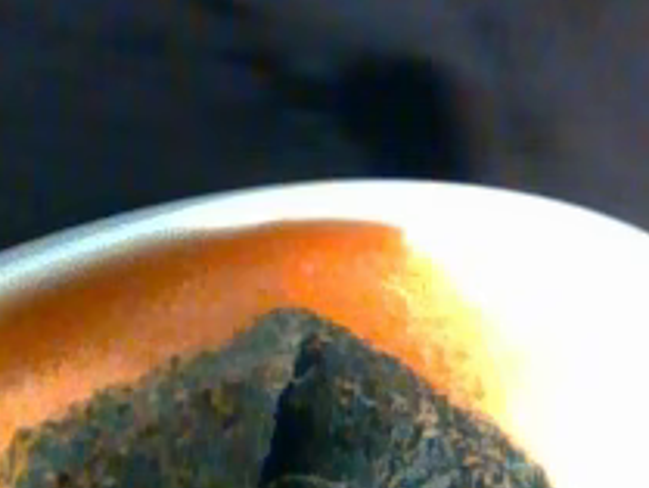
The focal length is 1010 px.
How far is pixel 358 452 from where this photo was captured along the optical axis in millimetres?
83

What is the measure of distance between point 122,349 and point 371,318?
0.03 m

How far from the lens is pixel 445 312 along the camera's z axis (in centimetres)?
11.2

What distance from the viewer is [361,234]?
0.11 metres

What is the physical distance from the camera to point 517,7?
117 mm

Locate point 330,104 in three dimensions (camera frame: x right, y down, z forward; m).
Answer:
(0.000, -0.014, 0.105)

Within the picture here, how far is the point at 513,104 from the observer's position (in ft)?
0.39

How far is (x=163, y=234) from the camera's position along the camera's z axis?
0.303 ft

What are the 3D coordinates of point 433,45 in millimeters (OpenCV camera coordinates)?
(11, -21, 111)

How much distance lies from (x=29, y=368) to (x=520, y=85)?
0.216 feet

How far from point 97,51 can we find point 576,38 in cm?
6.1

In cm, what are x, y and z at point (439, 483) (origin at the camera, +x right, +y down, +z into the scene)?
(1.0, 2.0, 8.7)

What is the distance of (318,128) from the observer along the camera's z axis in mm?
105

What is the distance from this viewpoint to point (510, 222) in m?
0.12

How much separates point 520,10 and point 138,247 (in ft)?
0.18

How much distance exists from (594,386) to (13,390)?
0.08m

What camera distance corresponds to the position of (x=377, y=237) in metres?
0.11
